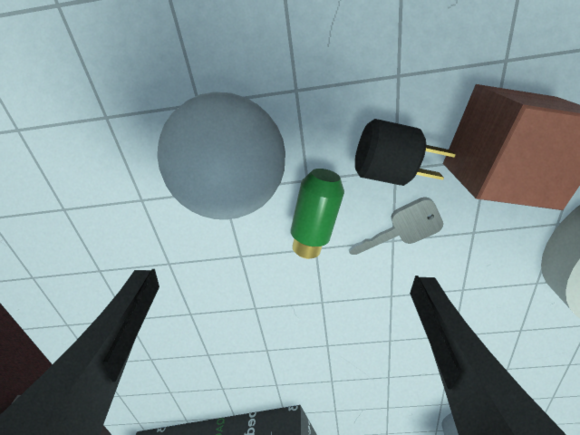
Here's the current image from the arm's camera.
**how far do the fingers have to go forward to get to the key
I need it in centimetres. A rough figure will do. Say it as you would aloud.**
nine centimetres

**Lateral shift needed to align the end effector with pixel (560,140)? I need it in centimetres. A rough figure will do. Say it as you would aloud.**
right by eleven centimetres

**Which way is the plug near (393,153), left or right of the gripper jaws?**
right

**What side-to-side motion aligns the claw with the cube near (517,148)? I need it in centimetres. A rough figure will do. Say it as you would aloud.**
right by nine centimetres

